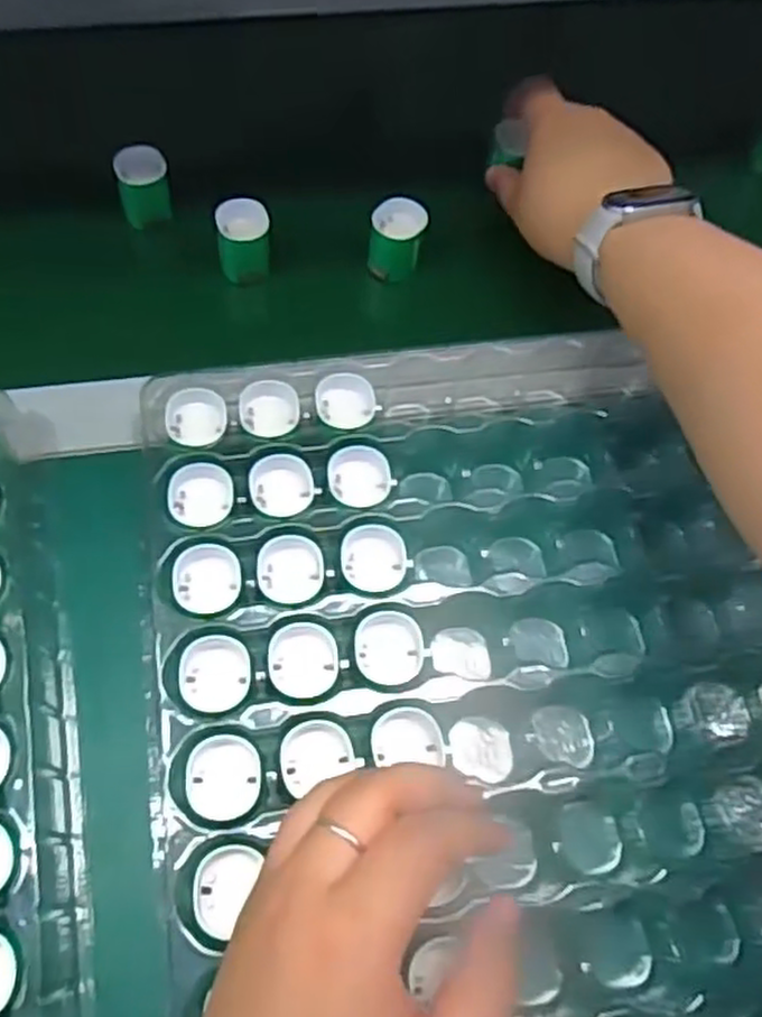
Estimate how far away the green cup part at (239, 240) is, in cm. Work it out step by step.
Edge pixels: (239, 197), (249, 283)
Actual size ≈ 4.9 cm
Size in pixels = √((249 - 239)² + (283 - 197)²) = 87 px
Focal length ≈ 800 px
Distance = focal length × actual size / size in pixels = 800 × 4.9 / 87 = 45.1 cm
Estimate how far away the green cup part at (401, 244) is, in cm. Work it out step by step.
Edge pixels: (407, 196), (381, 281)
Actual size ≈ 5.0 cm
Size in pixels = √((407 - 381)² + (281 - 196)²) = 89 px
Distance = focal length × actual size / size in pixels = 800 × 5.0 / 89 = 44.9 cm
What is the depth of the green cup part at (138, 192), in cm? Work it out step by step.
Edge pixels: (134, 144), (153, 226)
Actual size ≈ 4.8 cm
Size in pixels = √((153 - 134)² + (226 - 144)²) = 84 px
Distance = focal length × actual size / size in pixels = 800 × 4.8 / 84 = 45.7 cm
